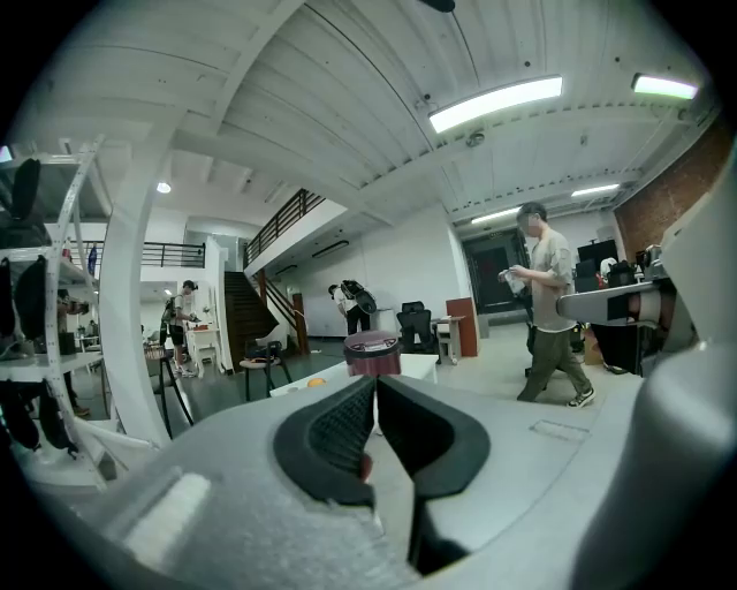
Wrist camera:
what's the real distance the cooker near 371,352 to point 524,326
[feet] Tell me briefly. Answer: My estimate is 15.2 feet.
what's the real distance point 226,316 to point 326,368
[feet] Tell me briefly. Answer: My estimate is 6.2 feet.
what's the real distance point 430,263 to point 349,199
[feet] Tell me briefly. Answer: My estimate is 6.1 feet.
what's the real distance point 331,187 to point 346,264
[feet] Tell me briefly. Answer: My estimate is 7.9 feet.
between point 346,264 and the cooker near 371,352 which is further from camera
Tell me briefly. Answer: Point 346,264 is farther.
